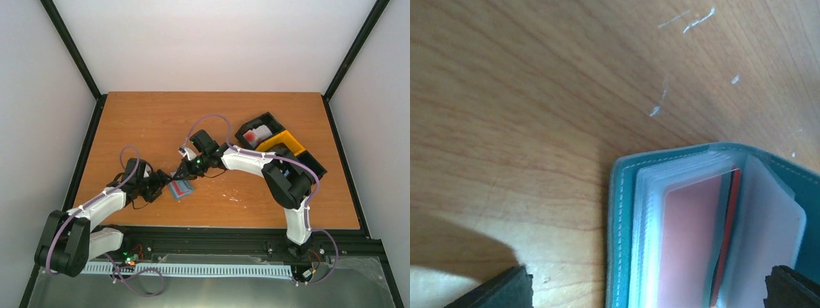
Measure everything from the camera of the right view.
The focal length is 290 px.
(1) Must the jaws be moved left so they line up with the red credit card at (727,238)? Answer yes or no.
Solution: no
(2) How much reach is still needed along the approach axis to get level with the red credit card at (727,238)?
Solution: approx. 50mm
